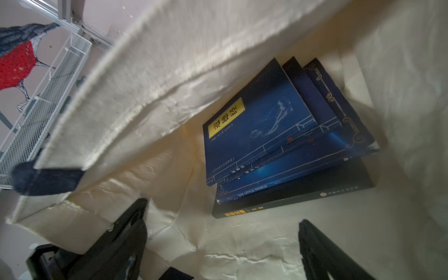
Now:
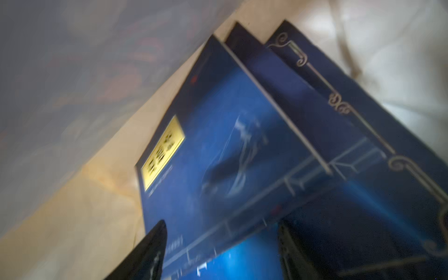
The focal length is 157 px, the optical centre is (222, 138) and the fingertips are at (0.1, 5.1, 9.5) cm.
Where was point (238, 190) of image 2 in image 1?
[272, 131]
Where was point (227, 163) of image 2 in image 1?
[269, 120]
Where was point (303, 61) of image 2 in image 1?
[319, 78]
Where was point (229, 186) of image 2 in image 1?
[268, 130]
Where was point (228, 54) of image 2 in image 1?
[281, 69]
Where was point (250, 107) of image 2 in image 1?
[287, 95]
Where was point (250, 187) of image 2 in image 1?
[279, 129]
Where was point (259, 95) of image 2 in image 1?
[293, 90]
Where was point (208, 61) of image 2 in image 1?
[268, 72]
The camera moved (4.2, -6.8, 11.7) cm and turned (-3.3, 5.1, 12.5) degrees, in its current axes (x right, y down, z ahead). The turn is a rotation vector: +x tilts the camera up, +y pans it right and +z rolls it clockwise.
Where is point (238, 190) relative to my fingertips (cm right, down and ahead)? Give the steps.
Match in image 1: (272, 131)
Lens distortion: small
With the camera's turn undone = (272, 131) rotated by (3.3, -5.1, -12.5) degrees = (254, 113)
Shift in y = 113 - 190 = -77 px
Pixels from centre = 113 - 138 = -25 px
Depth = (focal length * move down - pixels from centre * move ahead) / shift = (157 * (-6.8) - (-25) * 11.7) / (-77) = (-1067.6 - (-292.5)) / (-77) = -775.1 / (-77) = 10.1 cm
Right of the camera: about 1.0 cm
Down from the camera: about 3.1 cm
Offset = (right, down, depth) - fingertips = (1.0, 3.1, 10.1) - (0.1, 5.1, 9.5) = (0.9, -2.0, 0.6) cm
Would the fingertips close on that exact spot? maybe
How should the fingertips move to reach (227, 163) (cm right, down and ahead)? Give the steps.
Match in image 1: (269, 120)
Lens distortion: small, but non-square pixels can throw off triangulation
Depth by eye: about 11.3 cm
Right of the camera = (x - centre x) * depth / focal length = (227 - 222) * 11.3 / 157 = 0.4 cm
Down from the camera = (y - centre y) * depth / focal length = (163 - 138) * 11.3 / 157 = 1.8 cm
Offset = (right, down, depth) - fingertips = (0.4, 1.8, 11.3) - (0.1, 5.1, 9.5) = (0.3, -3.3, 1.8) cm
Would the fingertips close on that exact spot? no
